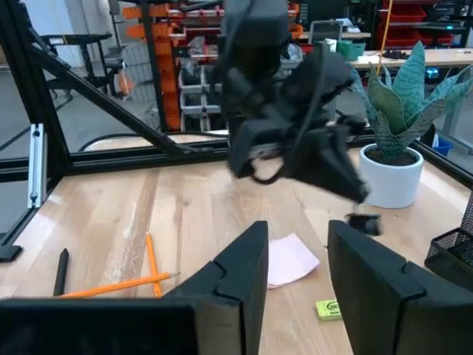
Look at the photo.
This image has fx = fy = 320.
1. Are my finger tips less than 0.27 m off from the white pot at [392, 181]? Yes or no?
No.
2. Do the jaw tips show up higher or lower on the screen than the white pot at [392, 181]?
Lower.
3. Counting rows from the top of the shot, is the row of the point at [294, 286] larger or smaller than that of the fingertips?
Larger.
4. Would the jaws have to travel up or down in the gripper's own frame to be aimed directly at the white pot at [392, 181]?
Down.
